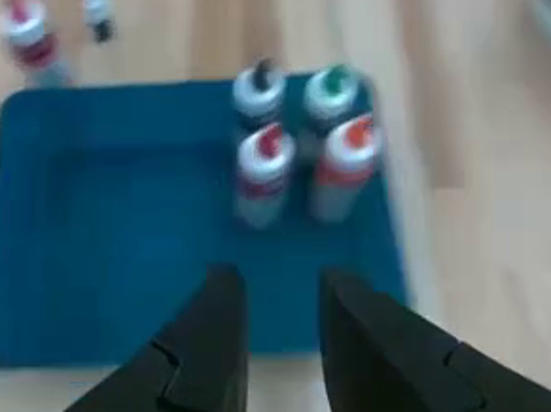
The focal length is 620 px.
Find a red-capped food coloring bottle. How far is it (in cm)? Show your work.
Pixel: (266, 150)
Edge pixels: (236, 174), (287, 176)
Apparent size = √((287 − 236)² + (176 − 174)²) = 51 px
Real size ≈ 3.1 cm
Depth = focal length × real size ÷ apparent size = 620 × 3.1 ÷ 51 = 37.7 cm
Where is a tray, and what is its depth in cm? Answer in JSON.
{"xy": [114, 223], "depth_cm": 45.1}
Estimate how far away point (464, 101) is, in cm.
48.9
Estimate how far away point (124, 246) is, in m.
0.443
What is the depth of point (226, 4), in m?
0.534
